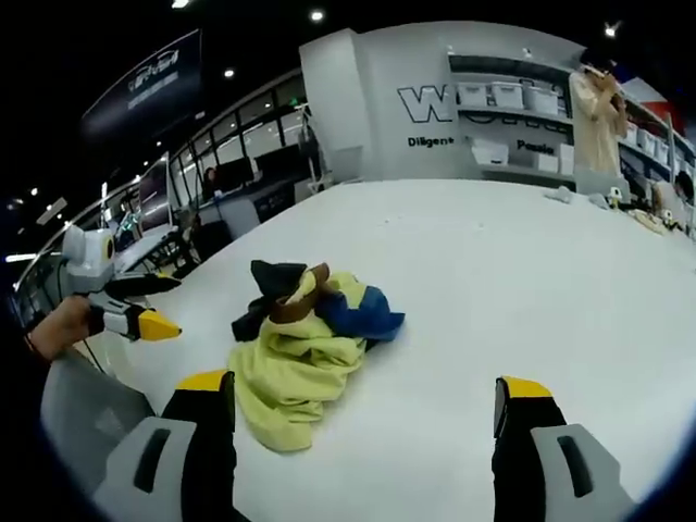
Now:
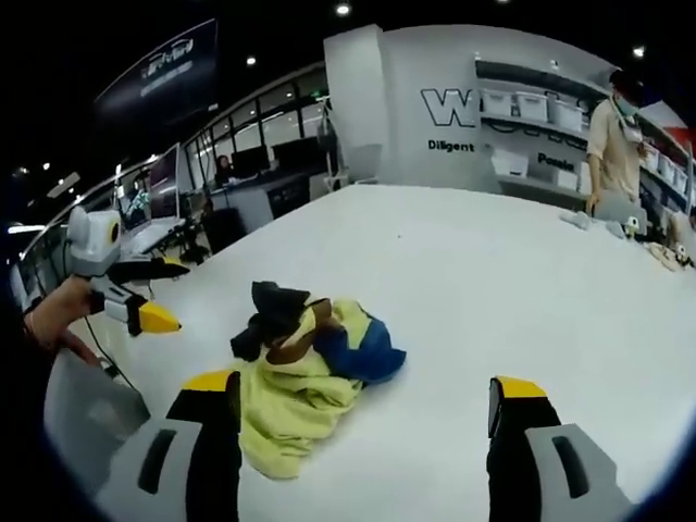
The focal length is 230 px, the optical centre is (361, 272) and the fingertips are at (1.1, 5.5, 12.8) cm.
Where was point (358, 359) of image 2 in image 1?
[358, 318]
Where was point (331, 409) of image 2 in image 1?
[337, 369]
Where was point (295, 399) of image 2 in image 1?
[300, 362]
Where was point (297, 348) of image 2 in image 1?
[300, 307]
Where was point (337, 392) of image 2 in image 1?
[342, 351]
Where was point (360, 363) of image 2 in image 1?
[361, 322]
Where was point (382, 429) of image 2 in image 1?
[391, 387]
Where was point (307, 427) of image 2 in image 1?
[315, 389]
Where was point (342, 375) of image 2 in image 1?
[344, 335]
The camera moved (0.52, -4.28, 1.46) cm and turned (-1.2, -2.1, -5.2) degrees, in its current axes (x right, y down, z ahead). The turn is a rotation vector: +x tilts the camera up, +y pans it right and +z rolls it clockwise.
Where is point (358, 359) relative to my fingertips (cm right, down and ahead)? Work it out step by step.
Same point in image 1: (358, 318)
Lens distortion: too large to triangulate
Depth ≈ 20.4 cm
Right of the camera ≈ -0.3 cm
Down from the camera ≈ 8.2 cm
Offset = (right, down, depth) - fingertips = (-0.3, 8.2, 20.4) - (1.1, 5.5, 12.8) = (-1.4, 2.7, 7.6) cm
If I closed now, would that point be between the fingertips? no
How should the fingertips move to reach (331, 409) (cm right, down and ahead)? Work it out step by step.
Same point in image 1: (337, 369)
Lens distortion: too large to triangulate
Depth ≈ 17.7 cm
Right of the camera ≈ -2.7 cm
Down from the camera ≈ 12.2 cm
Offset = (right, down, depth) - fingertips = (-2.7, 12.2, 17.7) - (1.1, 5.5, 12.8) = (-3.8, 6.7, 4.9) cm
If I closed now, would that point be between the fingertips? no
